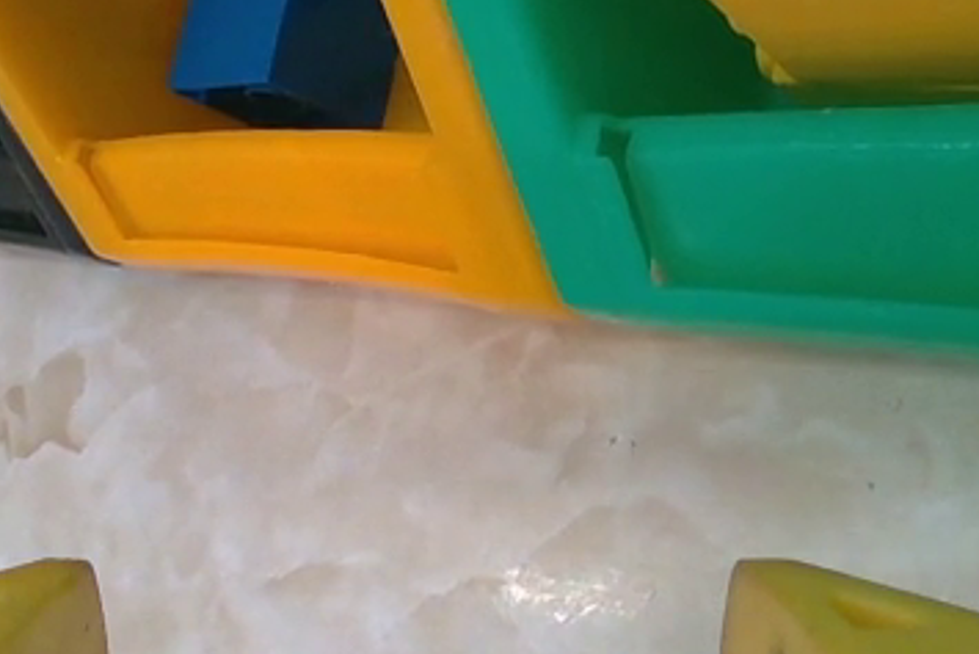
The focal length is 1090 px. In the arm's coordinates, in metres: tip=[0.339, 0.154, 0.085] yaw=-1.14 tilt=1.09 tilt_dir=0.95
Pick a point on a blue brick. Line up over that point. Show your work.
Blue brick: pixel (288, 48)
Spot straight below the gripper: (800, 640)
Error right in the picture ≈ -0.067 m
Error up in the picture ≈ 0.104 m
Picture right, in the arm's axes = (cos(yaw), sin(yaw)) = (cos(-1.14), sin(-1.14)) = (0.418, -0.909)
Picture up, in the arm's axes = (-sin(yaw), cos(yaw)) = (0.909, 0.418)
Move = error right × picture right + error up × picture up = -0.067 × (0.418, -0.909) + 0.104 × (0.909, 0.418) = (0.067, 0.104) m
Target = tip + move = (0.339, 0.154) + (0.067, 0.104) = (0.406, 0.258) m
Length of the move = √(0.067² + 0.104²) = 0.124 m
Lined up before the move (within 0.02 m)? 0.124 ≥ 0.02, so no
